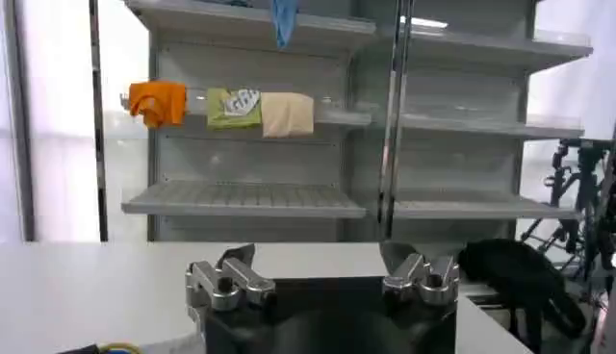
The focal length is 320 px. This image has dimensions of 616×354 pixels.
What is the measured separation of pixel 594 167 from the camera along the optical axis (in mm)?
1596

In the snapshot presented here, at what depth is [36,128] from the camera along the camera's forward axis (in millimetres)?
1618

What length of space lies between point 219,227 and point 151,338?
4.022 ft

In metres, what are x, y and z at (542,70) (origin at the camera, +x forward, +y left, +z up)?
(1.631, -1.193, 0.581)

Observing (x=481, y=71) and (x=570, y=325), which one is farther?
(x=481, y=71)

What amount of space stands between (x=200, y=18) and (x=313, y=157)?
2.513 feet

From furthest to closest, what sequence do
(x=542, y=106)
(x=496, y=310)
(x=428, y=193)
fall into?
(x=542, y=106)
(x=428, y=193)
(x=496, y=310)

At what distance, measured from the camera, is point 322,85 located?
1569 mm

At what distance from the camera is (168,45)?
1.444m

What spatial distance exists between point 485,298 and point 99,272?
1405mm

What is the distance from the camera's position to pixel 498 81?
1.674 meters

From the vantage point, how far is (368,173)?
1309 mm

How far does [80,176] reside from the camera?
5.511 feet

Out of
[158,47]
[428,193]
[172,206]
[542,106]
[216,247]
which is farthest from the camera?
[542,106]

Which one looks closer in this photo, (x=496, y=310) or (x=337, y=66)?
(x=496, y=310)

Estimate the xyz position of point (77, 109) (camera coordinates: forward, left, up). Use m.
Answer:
(1.628, 1.210, 0.381)

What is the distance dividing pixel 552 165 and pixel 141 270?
83.11 inches

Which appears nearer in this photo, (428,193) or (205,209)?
(205,209)

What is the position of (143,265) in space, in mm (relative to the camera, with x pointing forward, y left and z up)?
(540, 286, -140)

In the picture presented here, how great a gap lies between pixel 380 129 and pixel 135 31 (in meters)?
1.217

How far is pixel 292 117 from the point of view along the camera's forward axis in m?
1.173

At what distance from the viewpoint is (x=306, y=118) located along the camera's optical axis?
1.179 meters

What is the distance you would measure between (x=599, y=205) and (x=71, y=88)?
2.738m
